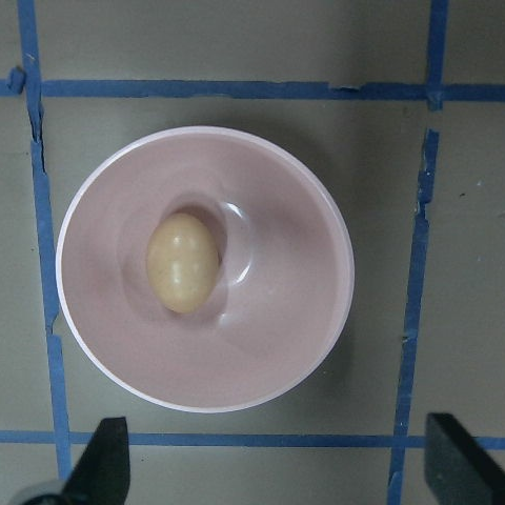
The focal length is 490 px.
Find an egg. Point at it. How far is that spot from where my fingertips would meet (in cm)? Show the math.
Where the fingertips would meet: at (273, 429), depth ≈ 16.0 cm
Egg: at (182, 255), depth ≈ 27.4 cm
Ahead = object depth − fingertip depth = 27.4 − 16.0 = 11.4 cm
Right of the fingertips ≈ -4.2 cm
Down from the fingertips ≈ -5.7 cm
Distance = √(ahead² + right² + down²) = √(11.4² + (-4.2)² + (-5.7)²) = 13.4 cm
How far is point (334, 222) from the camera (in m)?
0.239
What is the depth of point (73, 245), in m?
0.246
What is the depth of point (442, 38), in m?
0.280
